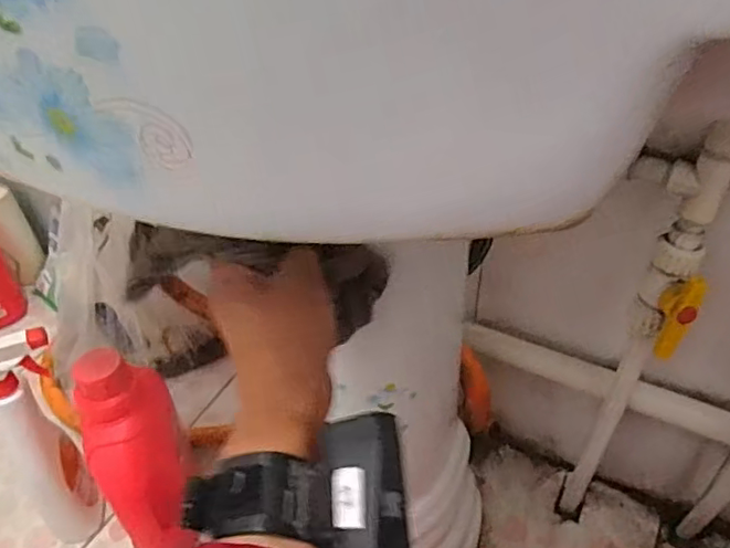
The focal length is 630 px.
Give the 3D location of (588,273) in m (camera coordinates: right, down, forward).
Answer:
(0.222, 0.000, 0.621)

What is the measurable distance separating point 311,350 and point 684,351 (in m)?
0.491

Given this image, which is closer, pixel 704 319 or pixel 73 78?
pixel 73 78

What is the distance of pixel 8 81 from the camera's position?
18.5 centimetres

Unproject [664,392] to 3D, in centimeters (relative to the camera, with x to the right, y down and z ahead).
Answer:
(30.2, 12.0, 62.7)

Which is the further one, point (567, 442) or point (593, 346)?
point (567, 442)

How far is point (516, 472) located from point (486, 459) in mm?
41

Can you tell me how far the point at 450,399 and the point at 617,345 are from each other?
0.584 feet

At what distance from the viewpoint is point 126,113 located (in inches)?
7.00

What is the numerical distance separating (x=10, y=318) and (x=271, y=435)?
0.888m

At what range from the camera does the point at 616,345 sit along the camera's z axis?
62.5cm

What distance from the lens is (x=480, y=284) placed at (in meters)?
0.703

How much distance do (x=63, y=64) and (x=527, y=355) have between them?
0.595 meters

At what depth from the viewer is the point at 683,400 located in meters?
0.620

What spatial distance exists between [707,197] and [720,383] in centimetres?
24.6

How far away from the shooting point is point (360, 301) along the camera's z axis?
15.11 inches

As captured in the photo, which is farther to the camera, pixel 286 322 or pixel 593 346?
pixel 593 346

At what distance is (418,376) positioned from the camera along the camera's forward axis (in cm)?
51.4

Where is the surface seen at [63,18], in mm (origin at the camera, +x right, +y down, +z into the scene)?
(-74, -63, 158)

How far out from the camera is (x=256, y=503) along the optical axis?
273 millimetres

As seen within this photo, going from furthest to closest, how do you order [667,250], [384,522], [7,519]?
[7,519], [667,250], [384,522]

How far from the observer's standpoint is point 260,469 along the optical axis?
11.04 inches

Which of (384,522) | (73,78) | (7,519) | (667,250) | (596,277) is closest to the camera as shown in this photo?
(73,78)
